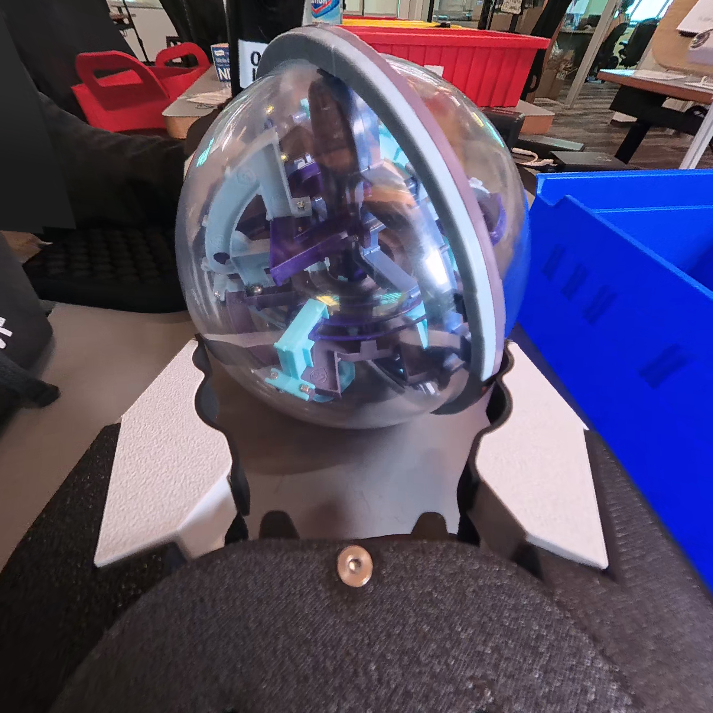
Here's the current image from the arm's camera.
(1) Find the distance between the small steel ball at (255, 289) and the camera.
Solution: 10.8 centimetres
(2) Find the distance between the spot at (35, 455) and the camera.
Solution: 17.2 centimetres
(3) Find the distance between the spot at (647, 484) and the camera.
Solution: 16.3 centimetres
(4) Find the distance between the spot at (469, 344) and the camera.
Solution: 9.7 centimetres
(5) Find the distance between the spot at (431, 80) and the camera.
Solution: 10.6 centimetres
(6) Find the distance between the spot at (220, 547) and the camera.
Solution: 6.8 centimetres
